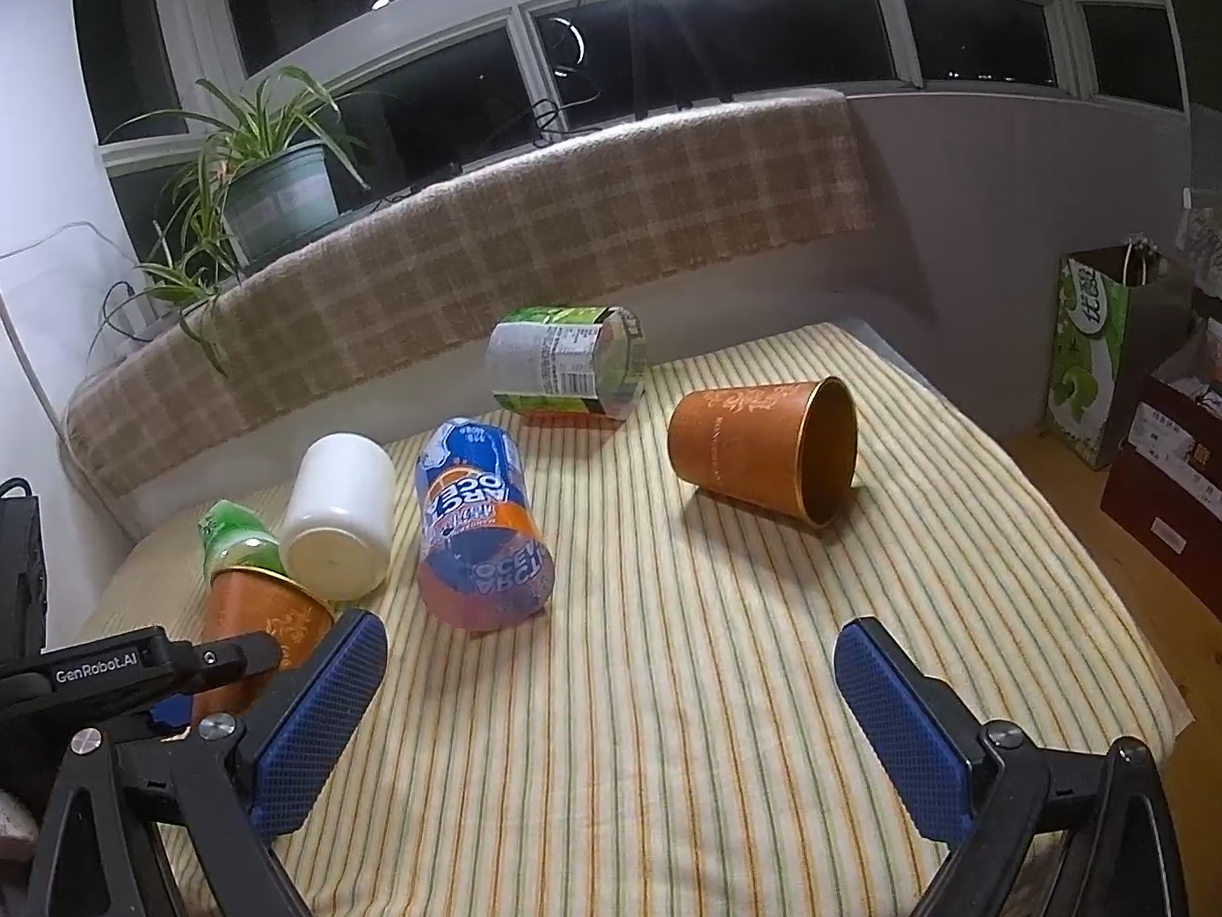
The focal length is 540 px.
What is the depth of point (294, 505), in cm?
28.8
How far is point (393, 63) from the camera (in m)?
0.882
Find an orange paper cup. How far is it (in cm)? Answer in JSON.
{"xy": [766, 445], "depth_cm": 24.1}
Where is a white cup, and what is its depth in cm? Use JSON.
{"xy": [336, 528], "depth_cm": 27.8}
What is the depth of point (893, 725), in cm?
7.7
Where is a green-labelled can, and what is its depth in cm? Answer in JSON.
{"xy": [570, 358], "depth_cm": 35.9}
